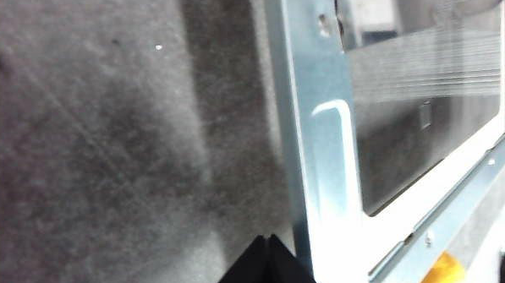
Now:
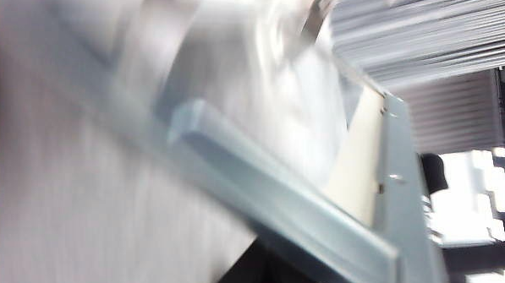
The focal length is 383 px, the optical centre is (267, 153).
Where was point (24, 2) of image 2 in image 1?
out of view
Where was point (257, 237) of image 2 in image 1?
on the gripper
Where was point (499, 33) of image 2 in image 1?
out of view
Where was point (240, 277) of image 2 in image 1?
on the gripper
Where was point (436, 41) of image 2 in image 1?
out of view
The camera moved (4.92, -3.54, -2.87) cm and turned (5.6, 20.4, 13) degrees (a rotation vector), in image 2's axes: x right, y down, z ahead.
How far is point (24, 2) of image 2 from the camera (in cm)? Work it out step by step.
In image 1: out of view, so can't triangulate
Depth ≈ 18.2 cm
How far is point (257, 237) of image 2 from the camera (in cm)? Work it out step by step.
In image 1: it moves with the camera, so can't triangulate
Depth ≈ 10.7 cm
